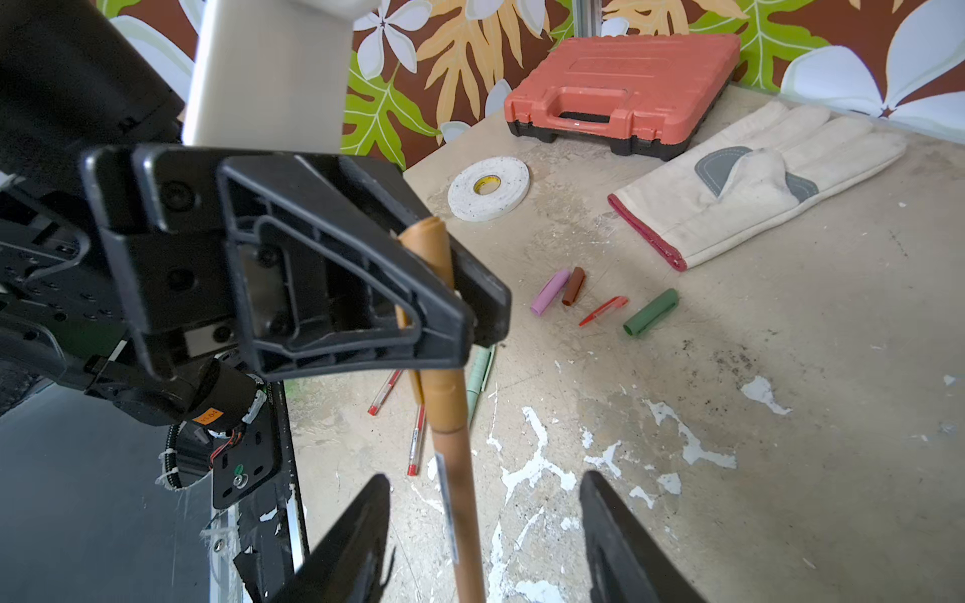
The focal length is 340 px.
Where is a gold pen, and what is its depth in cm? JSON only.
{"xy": [454, 495], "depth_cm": 10.8}
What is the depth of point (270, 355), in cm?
11.2
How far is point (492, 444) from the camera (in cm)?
29.9
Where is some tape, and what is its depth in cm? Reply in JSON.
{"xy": [488, 187], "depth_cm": 49.4}
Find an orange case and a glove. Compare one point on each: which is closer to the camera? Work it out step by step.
Orange case: pixel (621, 88), depth: about 43.7 cm
Glove: pixel (756, 194), depth: about 34.0 cm
Compare the depths: 34.0 < 43.7
Closer to the camera: glove
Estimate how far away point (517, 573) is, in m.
0.24
